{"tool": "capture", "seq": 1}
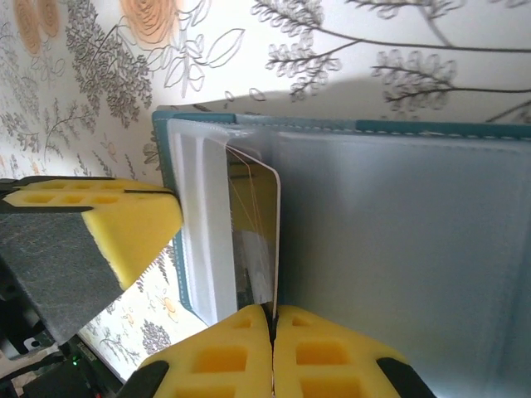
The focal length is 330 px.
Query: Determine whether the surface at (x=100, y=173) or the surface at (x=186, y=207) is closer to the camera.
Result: The surface at (x=186, y=207).
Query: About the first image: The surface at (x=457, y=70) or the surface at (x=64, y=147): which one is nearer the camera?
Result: The surface at (x=457, y=70).
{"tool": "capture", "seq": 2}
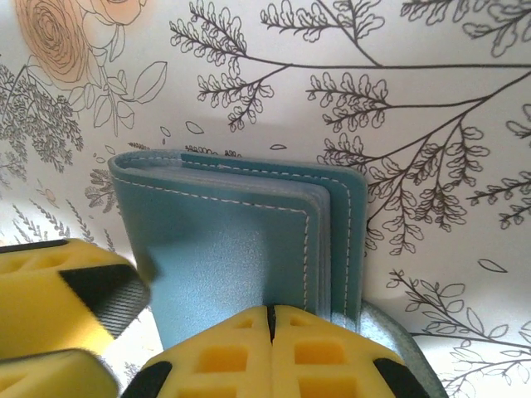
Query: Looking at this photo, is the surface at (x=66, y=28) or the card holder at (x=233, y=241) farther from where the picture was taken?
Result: The surface at (x=66, y=28).
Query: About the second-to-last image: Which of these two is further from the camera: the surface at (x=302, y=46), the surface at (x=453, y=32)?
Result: The surface at (x=302, y=46).
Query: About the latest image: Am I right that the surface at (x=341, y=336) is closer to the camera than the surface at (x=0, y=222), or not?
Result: Yes.
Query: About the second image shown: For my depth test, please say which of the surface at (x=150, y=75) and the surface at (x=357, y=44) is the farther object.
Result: The surface at (x=150, y=75).
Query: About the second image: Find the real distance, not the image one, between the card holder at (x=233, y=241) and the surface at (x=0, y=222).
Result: Approximately 0.233 metres.
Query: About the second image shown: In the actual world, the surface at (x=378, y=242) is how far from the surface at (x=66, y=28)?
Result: Approximately 0.124 metres.
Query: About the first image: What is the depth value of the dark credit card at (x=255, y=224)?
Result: Approximately 0.100 metres.
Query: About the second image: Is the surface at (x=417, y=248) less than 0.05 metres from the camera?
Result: No.
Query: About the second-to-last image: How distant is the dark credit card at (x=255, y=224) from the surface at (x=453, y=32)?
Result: Approximately 0.069 metres.
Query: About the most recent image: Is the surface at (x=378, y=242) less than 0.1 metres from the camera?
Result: Yes.
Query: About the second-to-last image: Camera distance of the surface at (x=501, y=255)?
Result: Approximately 0.066 metres.
